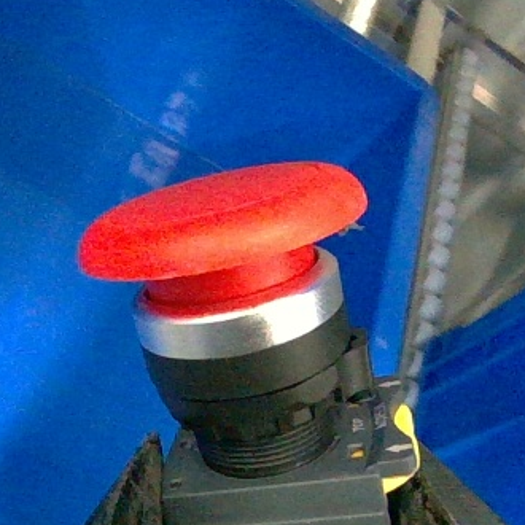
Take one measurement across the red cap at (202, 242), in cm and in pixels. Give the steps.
Real span ≈ 3.6 cm
Edges: (81, 266), (363, 212)
Apparent span = sqrt((363 - 81)^2 + (266 - 212)^2) = 287 px
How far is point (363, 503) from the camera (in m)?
0.079
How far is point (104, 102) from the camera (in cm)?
54.4
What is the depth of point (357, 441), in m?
0.084
